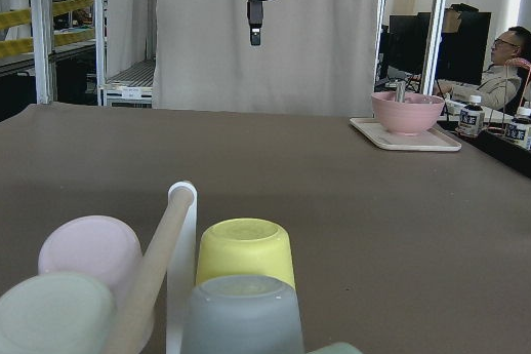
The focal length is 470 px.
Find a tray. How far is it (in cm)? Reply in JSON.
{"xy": [432, 140], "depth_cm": 123.5}
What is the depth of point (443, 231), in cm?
70.9
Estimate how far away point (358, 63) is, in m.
2.023
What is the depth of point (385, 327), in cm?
47.7
